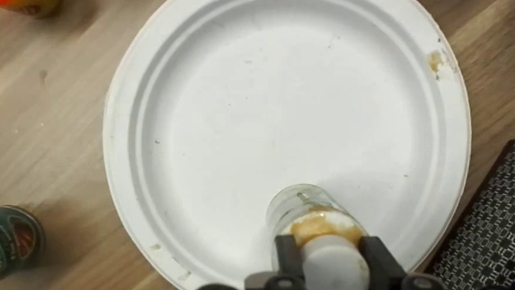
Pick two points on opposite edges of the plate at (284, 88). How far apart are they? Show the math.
Physical size ≈ 21.6 cm
Edges: (103, 142), (469, 142)
Size in the image = 469 - 103 = 366 px
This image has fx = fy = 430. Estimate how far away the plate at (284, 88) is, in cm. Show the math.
Depth = focal length * physical size / size in the image = 430 * 21.6 / 366 = 25.4 cm
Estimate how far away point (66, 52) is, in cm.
27.4
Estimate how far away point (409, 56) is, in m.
0.248
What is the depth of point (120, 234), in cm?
29.0
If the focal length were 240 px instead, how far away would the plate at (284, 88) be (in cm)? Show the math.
Depth = focal length * physical size / size in the image = 240 * 21.6 / 366 = 14.2 cm
